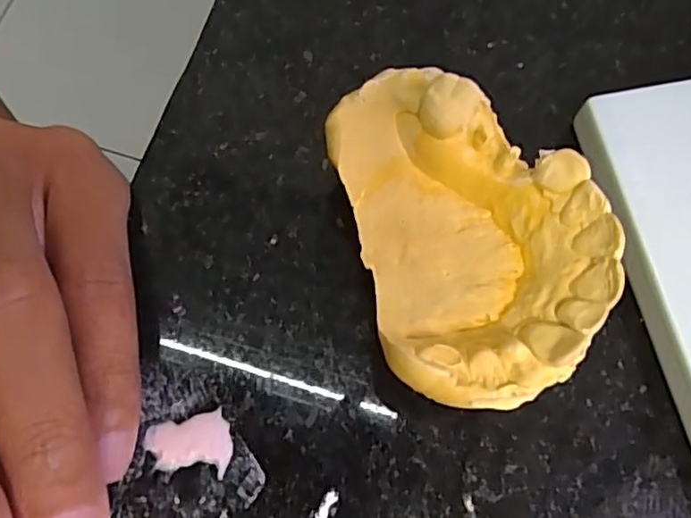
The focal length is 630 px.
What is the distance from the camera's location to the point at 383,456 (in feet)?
0.451

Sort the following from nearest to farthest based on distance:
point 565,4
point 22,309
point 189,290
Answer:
point 22,309 → point 189,290 → point 565,4

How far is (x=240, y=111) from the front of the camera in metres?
0.164

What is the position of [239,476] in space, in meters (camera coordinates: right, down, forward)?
(-0.023, 0.047, 0.135)

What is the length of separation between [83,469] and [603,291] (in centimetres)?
9.7

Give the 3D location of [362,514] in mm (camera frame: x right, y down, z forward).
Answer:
(4, 54, 134)

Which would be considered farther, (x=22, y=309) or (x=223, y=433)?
(x=223, y=433)

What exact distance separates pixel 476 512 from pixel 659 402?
4.9 cm

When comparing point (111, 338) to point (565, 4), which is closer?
point (111, 338)

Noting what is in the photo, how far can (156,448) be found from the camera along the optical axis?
5.37 inches

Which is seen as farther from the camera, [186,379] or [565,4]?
[565,4]

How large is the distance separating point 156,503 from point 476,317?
78mm

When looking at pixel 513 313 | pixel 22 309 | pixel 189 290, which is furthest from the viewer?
pixel 189 290

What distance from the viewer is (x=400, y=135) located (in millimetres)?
135

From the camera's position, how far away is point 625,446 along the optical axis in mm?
140

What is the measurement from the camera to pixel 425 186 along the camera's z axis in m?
0.139

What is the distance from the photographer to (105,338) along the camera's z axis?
0.127m

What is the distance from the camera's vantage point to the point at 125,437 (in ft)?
0.430

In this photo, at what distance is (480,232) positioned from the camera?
13.5cm

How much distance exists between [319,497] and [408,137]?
79 mm

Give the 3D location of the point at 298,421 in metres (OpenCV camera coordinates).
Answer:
(-0.010, 0.036, 0.139)

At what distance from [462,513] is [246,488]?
0.047 m

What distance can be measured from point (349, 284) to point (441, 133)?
4.1 centimetres
